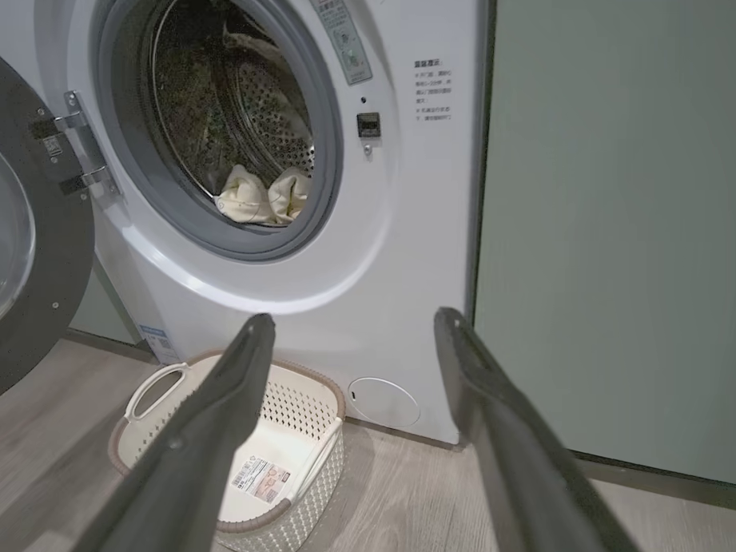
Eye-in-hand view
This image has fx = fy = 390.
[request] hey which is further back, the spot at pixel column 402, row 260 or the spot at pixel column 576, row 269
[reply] the spot at pixel column 402, row 260
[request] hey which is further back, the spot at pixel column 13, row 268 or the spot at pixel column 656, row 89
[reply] the spot at pixel column 13, row 268
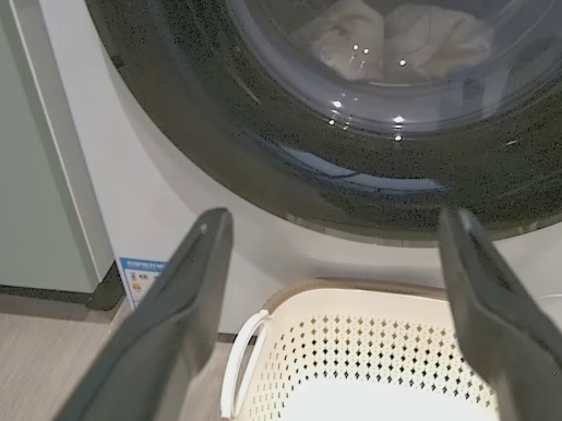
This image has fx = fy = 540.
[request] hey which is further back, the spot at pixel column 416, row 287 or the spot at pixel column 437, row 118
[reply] the spot at pixel column 416, row 287
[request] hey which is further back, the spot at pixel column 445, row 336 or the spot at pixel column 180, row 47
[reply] the spot at pixel column 445, row 336
